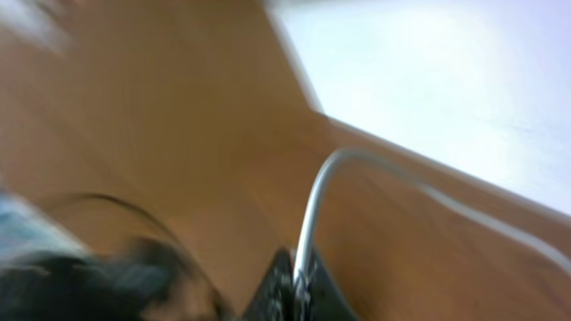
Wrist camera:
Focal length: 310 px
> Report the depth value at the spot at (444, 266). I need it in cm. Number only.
49.7
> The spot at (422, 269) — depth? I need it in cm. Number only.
51.0
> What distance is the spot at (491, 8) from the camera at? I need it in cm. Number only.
37.8
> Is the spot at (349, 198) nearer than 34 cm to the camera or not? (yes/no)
no
